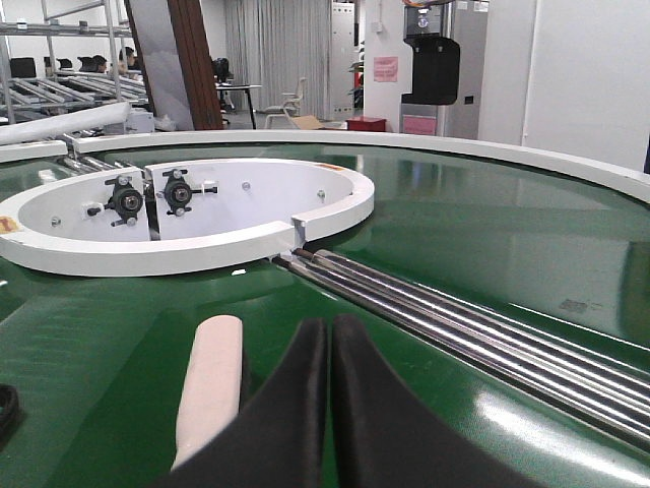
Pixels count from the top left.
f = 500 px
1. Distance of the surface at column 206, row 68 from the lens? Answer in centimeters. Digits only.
201.6
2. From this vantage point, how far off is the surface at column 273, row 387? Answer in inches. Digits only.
3.5
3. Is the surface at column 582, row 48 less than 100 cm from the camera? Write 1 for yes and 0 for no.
0
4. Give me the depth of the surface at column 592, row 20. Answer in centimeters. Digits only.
295.1
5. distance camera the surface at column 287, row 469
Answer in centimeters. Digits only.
6.6
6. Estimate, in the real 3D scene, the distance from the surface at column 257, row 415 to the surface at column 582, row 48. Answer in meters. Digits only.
3.497
